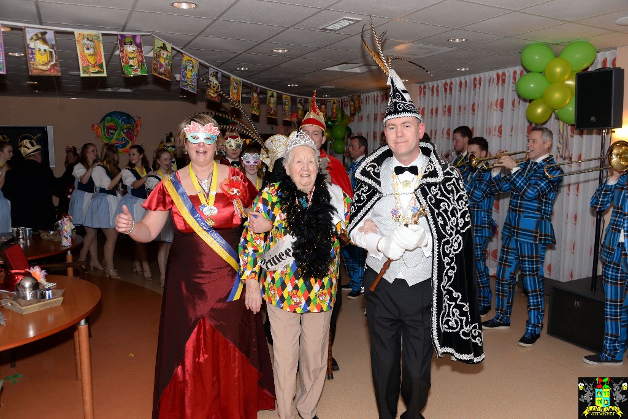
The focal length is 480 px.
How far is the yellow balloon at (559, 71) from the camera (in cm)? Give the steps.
Opposite edges: (544, 70), (571, 70)
True size ≈ 27.2 cm
Size in pixels = 571 - 544 = 27 px
Distance = focal length × true size / size in pixels = 480 × 27.2 / 27 = 483.6 cm
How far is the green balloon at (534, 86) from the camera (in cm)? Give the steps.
Opposite edges: (516, 84), (550, 84)
True size ≈ 36.9 cm
Size in pixels = 550 - 516 = 34 px
Distance = focal length × true size / size in pixels = 480 × 36.9 / 34 = 520.9 cm
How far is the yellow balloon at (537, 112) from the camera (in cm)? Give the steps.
Opposite edges: (528, 121), (546, 104)
True size ≈ 27.6 cm
Size in pixels = √((546 - 528)² + (121 - 104)²) = 25 px
Distance = focal length × true size / size in pixels = 480 × 27.6 / 25 = 529.9 cm
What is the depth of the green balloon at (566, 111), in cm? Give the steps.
Opposite edges: (572, 95), (572, 124)
True size ≈ 31.0 cm
Size in pixels = 124 - 95 = 29 px
Distance = focal length × true size / size in pixels = 480 × 31.0 / 29 = 513.1 cm
